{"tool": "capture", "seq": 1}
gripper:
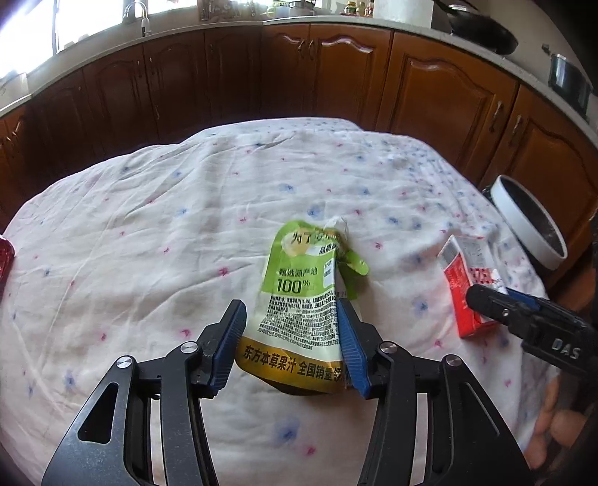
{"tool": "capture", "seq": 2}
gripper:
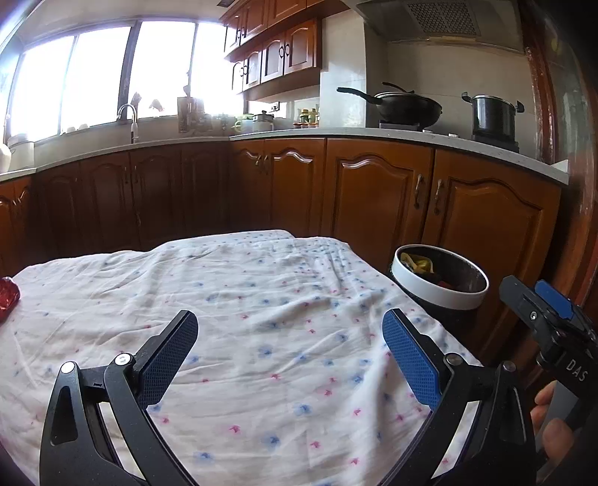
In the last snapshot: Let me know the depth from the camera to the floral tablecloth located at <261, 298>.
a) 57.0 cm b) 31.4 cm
b
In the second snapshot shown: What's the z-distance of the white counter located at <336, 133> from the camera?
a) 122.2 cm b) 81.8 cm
b
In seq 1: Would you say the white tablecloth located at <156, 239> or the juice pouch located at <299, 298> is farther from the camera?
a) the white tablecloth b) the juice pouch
a
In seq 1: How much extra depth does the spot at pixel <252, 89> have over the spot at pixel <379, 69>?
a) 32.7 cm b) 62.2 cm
b
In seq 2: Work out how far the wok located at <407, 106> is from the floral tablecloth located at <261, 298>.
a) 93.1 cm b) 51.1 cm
a
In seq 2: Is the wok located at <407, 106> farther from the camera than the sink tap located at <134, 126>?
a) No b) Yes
a
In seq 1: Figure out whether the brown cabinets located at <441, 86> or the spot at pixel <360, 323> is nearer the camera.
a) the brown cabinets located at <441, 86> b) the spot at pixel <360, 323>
b
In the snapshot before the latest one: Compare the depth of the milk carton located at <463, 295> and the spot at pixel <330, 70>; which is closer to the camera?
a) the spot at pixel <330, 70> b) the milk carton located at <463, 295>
b
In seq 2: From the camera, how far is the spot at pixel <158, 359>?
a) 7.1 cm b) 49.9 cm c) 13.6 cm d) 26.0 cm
a
